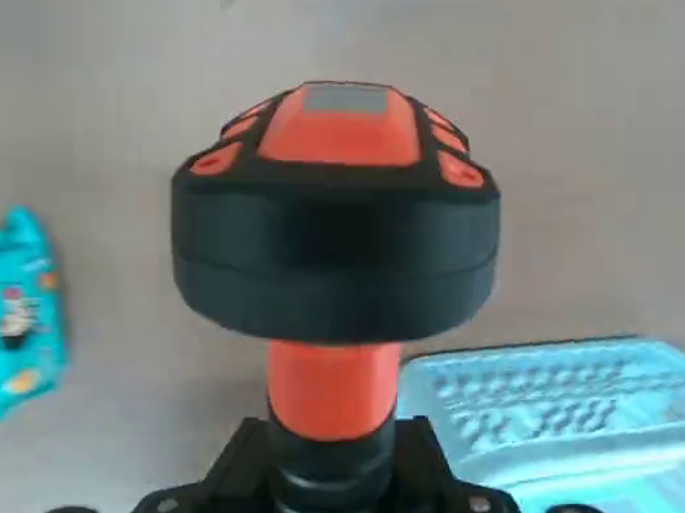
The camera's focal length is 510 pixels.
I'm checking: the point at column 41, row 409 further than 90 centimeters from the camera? no
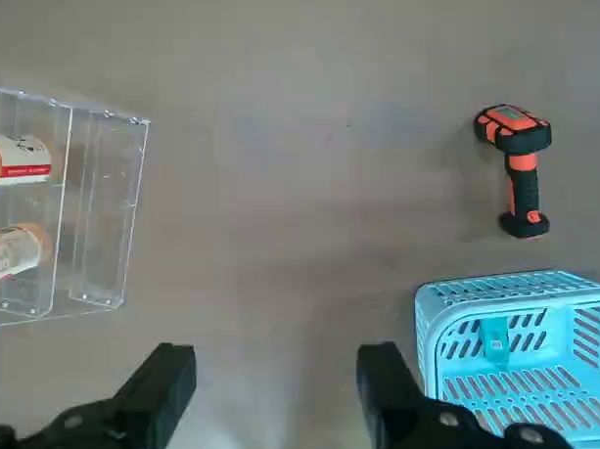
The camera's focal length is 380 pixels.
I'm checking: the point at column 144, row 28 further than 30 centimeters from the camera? yes
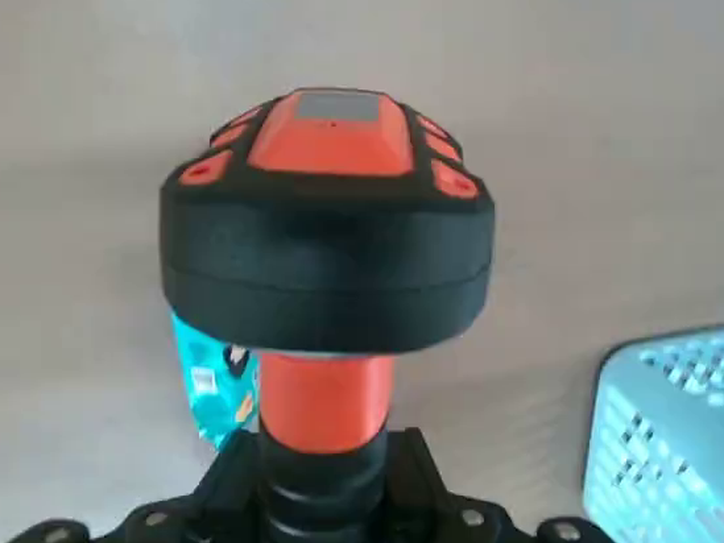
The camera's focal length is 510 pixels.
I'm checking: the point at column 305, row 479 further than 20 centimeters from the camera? no
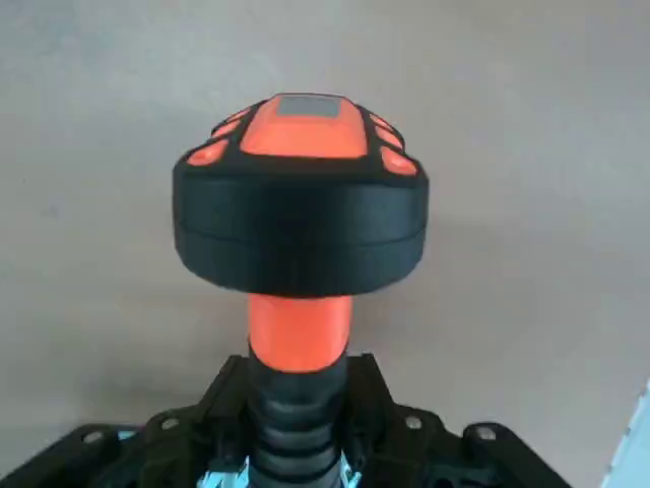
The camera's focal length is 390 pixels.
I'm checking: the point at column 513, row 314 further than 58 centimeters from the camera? no
